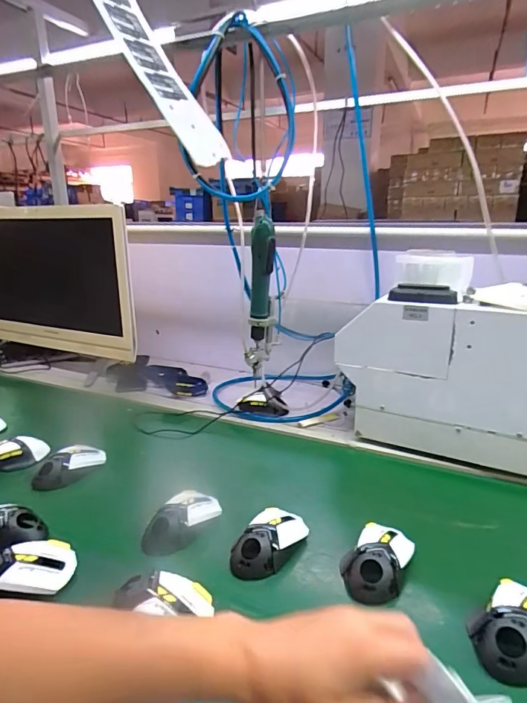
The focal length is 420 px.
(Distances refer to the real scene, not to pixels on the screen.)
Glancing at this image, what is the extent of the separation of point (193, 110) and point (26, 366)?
108.4cm

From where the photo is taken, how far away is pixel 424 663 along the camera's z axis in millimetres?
289

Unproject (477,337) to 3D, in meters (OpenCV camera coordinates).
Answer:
(0.335, -0.022, 0.665)

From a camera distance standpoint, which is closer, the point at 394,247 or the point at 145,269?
the point at 394,247

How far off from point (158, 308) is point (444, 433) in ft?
2.87

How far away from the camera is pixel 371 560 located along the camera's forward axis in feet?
1.65

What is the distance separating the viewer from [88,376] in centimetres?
115.2

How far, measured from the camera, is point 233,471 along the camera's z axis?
74.4 centimetres

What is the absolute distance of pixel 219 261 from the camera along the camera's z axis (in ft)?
3.70

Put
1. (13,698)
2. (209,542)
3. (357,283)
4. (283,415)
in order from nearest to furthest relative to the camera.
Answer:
(13,698) → (209,542) → (283,415) → (357,283)

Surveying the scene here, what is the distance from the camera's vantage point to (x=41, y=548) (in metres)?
0.51

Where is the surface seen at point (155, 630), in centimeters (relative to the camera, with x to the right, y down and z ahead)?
(-7.7, 20.0, 30.4)

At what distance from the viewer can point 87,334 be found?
3.669 ft

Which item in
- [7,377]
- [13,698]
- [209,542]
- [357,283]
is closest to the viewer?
[13,698]

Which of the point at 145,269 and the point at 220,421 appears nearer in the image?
the point at 220,421

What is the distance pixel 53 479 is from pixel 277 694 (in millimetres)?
533

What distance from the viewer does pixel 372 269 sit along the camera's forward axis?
3.212ft

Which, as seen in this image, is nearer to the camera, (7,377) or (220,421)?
(220,421)

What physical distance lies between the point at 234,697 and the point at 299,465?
465mm

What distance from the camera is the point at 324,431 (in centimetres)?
84.6

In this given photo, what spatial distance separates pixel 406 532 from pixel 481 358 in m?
0.29

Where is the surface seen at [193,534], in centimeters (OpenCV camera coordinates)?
(-9.4, 24.6, 57.2)

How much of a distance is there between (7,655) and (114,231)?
901 mm
